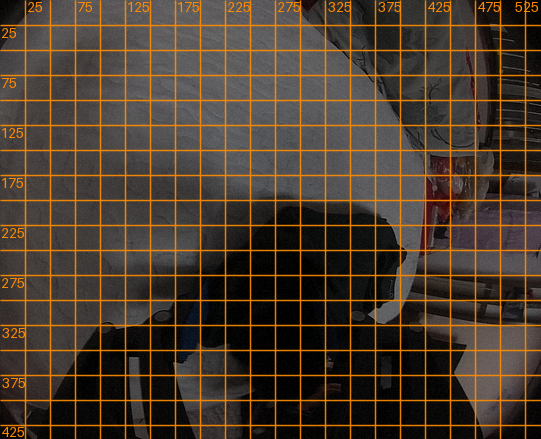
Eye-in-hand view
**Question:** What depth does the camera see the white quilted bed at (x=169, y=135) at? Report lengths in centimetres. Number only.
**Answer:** 10.1

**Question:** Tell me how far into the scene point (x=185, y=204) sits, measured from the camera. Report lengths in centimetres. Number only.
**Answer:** 11.0

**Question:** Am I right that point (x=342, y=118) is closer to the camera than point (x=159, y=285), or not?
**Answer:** no

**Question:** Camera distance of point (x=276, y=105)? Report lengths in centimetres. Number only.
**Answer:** 14.9

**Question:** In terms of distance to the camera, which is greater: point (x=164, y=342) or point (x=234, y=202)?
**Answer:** point (x=234, y=202)

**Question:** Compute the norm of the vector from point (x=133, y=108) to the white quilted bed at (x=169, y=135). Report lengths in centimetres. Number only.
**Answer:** 2.8

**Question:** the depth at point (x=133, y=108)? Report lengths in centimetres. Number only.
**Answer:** 8.7

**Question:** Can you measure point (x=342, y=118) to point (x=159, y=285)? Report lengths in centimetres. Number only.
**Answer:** 24.5

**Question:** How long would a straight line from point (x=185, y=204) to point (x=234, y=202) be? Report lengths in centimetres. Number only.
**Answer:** 3.2

